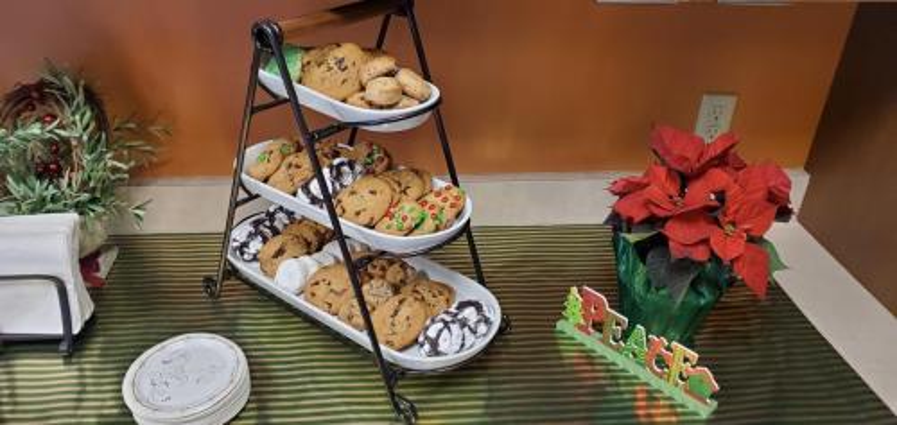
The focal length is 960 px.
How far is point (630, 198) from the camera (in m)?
1.141
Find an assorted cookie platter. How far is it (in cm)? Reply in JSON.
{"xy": [390, 289], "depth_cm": 119.3}
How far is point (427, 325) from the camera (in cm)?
114.8
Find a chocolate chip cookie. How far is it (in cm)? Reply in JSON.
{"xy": [334, 70], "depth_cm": 108.2}
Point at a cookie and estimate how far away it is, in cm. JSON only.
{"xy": [454, 329], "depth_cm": 113.0}
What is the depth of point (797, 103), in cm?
148.6
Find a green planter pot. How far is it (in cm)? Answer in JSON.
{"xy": [661, 300], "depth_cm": 115.3}
